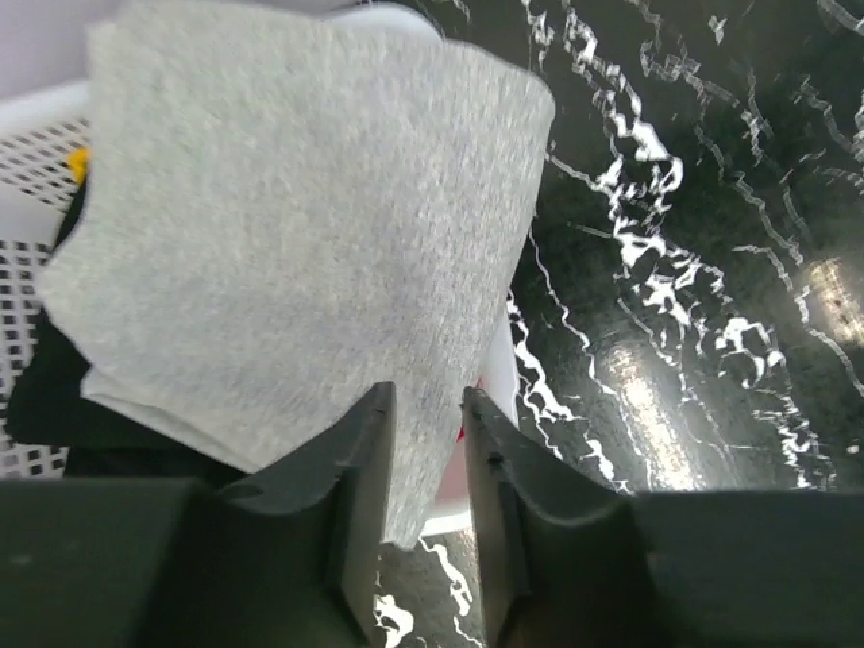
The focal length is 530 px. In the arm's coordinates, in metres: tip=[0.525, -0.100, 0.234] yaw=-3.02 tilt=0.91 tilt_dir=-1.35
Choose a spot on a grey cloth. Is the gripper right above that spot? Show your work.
Grey cloth: pixel (301, 232)
Spot straight below the gripper: (451, 382)
Offset right in the image ≈ -0.073 m
Offset up in the image ≈ 0.067 m
Image right, in the arm's axes = (cos(yaw), sin(yaw)) = (cos(-3.02), sin(-3.02)) = (-0.993, -0.121)
Image up, in the arm's axes = (-sin(yaw), cos(yaw)) = (0.121, -0.993)
Move = offset right × image right + offset up × image up = -0.073 × (-0.993, -0.121) + 0.067 × (0.121, -0.993) = (0.081, -0.058) m
Target = tip + move = (0.525, -0.100) + (0.081, -0.058) = (0.606, -0.158) m
Distance to move = √(0.081² + (-0.058)²) = 0.100 m
Lined up (within 0.02 m)? 0.100 ≥ 0.02, so no
